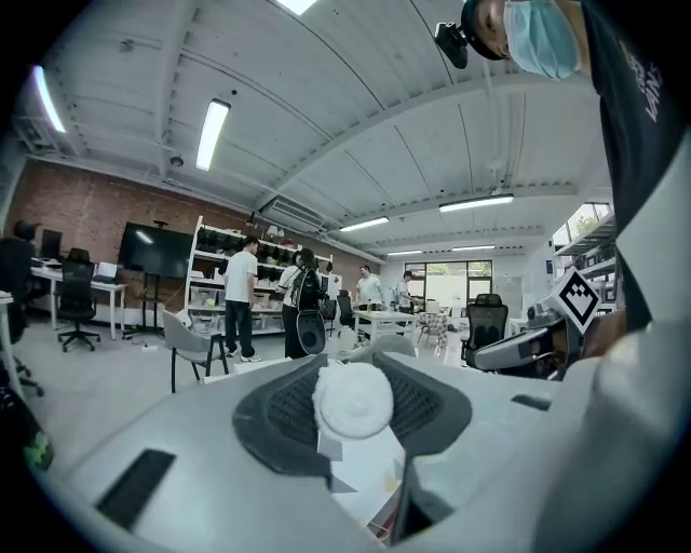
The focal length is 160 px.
Looking at this photo, what's the depth of the spot at pixel (448, 298), in m? A rough figure will do.
5.0
What's the depth to the spot at pixel (434, 237), in m? A rough figure will do.
4.6
Tell me if the spot at pixel (495, 228) is farther away than the spot at pixel (415, 147). Return a boolean.
true
Let me know whether the spot at pixel (418, 238) is farther from the camera than 8 meters. Return a boolean.
false
What depth does the camera see the spot at pixel (375, 251) at, in m? A rough figure will do.
5.5
What's the distance to the spot at pixel (422, 319) from the camera position, in m? A rough figure will do.
3.3
How far from the spot at pixel (418, 238) is the spot at pixel (448, 298), in m? A rough figure will do.
2.3
